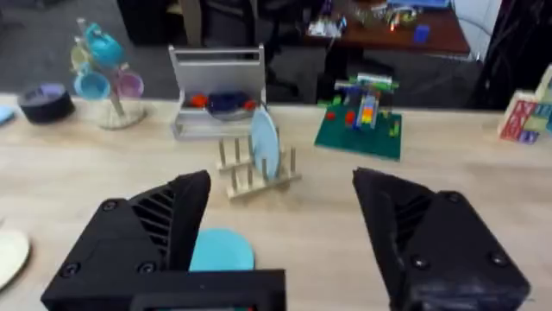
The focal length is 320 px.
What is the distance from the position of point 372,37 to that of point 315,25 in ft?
0.847

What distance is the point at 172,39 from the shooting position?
3.407m

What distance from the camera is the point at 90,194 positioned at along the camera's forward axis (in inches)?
20.38

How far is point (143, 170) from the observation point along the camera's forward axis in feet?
1.840

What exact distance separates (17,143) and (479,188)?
85.9 centimetres

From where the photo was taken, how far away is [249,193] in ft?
1.657

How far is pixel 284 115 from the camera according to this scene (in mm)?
695

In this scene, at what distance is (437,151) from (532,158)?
16.8cm

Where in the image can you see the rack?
(252,169)

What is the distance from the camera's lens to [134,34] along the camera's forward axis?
3.237m

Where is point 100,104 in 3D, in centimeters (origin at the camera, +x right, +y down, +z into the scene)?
(-41.9, -10.8, 73.7)

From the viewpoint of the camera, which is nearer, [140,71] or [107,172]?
[107,172]

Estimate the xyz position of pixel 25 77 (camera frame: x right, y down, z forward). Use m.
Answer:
(-2.243, -0.650, 2.776)

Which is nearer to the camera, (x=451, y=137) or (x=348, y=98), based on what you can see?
(x=451, y=137)

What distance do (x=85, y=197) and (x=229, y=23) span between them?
1682 mm

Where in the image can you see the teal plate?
(222, 250)

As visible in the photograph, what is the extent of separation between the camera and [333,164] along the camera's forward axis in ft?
1.869

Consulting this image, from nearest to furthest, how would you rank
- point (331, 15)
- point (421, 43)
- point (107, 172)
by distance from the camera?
point (107, 172), point (421, 43), point (331, 15)

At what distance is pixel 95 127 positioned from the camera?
66.5cm
